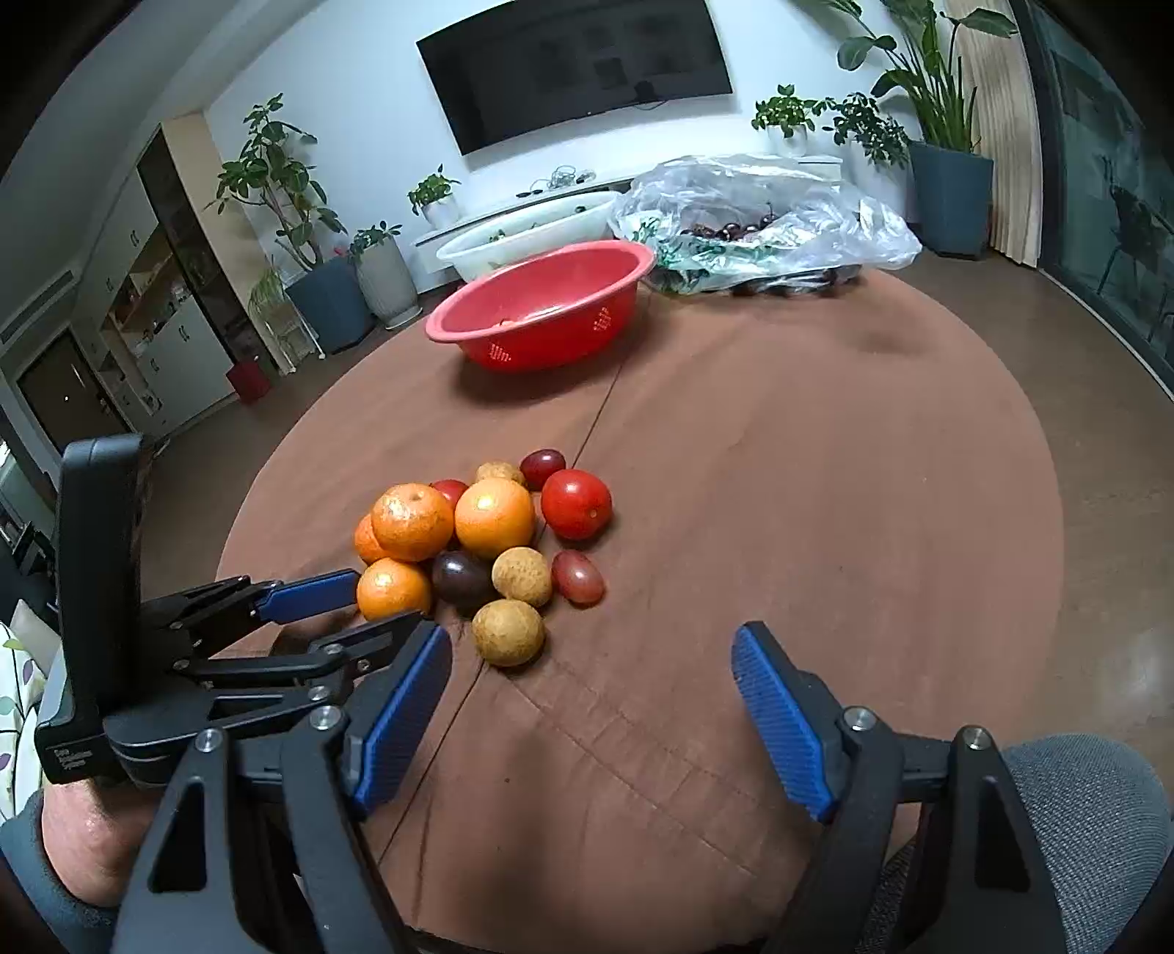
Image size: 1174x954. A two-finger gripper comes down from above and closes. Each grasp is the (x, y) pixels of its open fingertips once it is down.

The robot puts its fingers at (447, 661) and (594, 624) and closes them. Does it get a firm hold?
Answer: Yes

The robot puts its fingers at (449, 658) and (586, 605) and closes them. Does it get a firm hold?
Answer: Yes

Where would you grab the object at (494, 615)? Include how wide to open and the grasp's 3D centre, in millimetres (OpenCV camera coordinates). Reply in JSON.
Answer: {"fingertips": [[447, 654], [595, 623]], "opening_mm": 66, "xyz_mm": [-29, 52, 175]}

